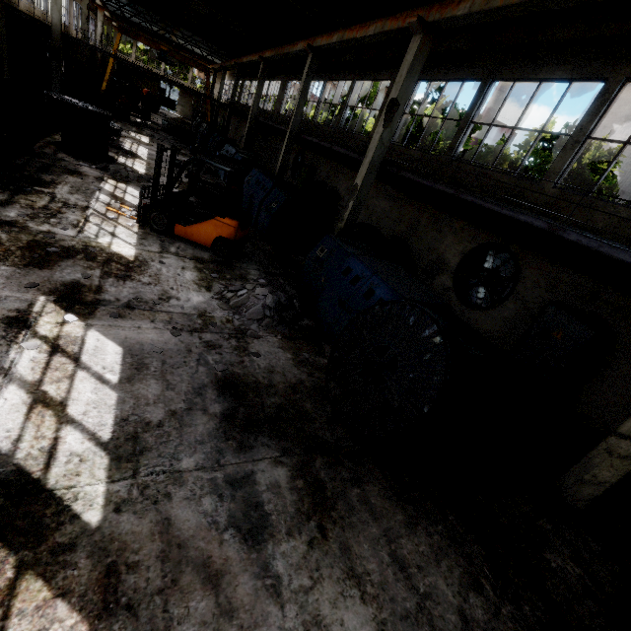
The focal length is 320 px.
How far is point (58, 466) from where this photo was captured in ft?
10.4

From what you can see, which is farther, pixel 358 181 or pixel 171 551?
pixel 358 181

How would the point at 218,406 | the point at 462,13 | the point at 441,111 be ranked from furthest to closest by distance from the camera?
the point at 441,111 → the point at 462,13 → the point at 218,406

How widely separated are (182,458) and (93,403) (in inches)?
52.6

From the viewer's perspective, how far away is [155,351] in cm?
499

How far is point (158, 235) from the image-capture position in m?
8.85

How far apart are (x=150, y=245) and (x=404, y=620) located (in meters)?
8.61

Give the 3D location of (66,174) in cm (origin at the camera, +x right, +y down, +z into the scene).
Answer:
(-816, -464, 1034)

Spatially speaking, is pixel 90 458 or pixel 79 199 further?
pixel 79 199

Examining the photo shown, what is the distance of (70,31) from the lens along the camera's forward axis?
109ft

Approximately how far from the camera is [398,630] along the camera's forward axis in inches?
120

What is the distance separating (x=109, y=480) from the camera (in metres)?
3.24

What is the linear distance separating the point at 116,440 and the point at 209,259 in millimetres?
5909

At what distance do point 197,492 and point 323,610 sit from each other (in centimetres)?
168

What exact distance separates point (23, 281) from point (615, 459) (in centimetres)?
996

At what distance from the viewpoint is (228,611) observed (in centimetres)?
272

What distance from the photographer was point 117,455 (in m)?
3.47

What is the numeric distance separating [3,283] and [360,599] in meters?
6.70

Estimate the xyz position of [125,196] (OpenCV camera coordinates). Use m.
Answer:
(-6.34, -3.97, 10.54)

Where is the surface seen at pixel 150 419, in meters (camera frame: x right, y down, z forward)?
(-2.09, 1.31, 3.99)

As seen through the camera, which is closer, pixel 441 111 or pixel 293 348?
pixel 293 348

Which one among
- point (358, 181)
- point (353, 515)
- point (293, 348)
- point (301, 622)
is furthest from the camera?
point (358, 181)

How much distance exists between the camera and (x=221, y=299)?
23.4 ft
